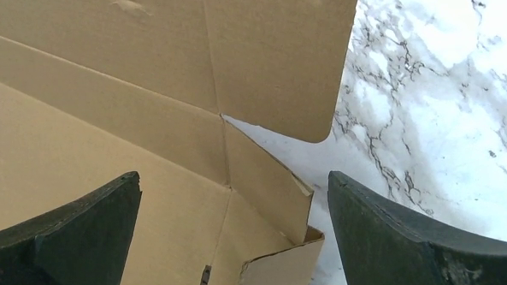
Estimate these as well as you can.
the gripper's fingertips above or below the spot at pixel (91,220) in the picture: above
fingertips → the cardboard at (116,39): 94 mm
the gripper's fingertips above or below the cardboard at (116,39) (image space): below
